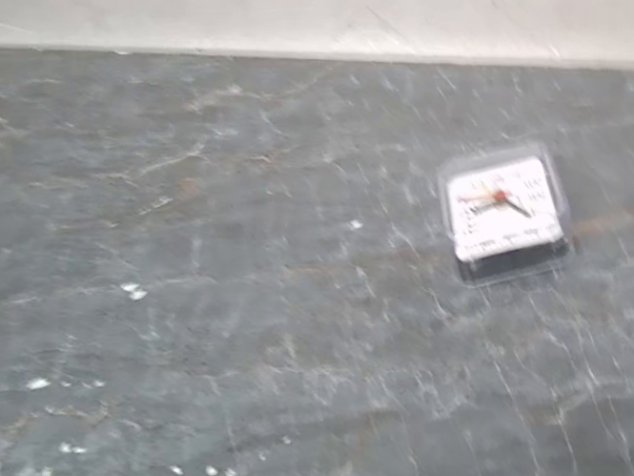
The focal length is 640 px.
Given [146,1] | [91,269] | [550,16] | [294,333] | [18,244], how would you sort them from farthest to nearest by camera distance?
[146,1] → [550,16] → [18,244] → [91,269] → [294,333]

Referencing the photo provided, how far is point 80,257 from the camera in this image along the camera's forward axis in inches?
14.61

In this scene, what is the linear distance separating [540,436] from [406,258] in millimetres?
111

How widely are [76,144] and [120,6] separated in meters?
0.139

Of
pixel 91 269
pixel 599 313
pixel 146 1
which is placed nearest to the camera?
pixel 599 313

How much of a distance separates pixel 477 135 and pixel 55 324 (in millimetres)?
236

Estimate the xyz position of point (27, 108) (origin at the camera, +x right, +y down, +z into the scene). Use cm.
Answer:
(-17.7, -8.0, 48.6)

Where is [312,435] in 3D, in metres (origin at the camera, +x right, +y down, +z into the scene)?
(0.001, 0.073, 0.270)

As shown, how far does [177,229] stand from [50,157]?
4.43 inches

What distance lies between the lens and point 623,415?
24.1 centimetres

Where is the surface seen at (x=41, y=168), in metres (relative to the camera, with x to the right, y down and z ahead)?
(-0.151, -0.039, 0.435)

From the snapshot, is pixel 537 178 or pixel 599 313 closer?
pixel 599 313

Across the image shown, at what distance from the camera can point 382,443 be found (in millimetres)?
260

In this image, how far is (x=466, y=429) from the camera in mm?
255

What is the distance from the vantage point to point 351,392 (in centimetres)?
27.9

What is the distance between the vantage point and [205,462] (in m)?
0.274

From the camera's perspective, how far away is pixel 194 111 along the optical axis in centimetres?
45.4

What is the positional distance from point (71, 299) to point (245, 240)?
0.081 metres

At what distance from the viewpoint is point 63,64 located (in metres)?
0.524

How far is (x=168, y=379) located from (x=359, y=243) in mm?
104

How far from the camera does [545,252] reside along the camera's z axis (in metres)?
0.304

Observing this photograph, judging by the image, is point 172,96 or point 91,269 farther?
point 172,96
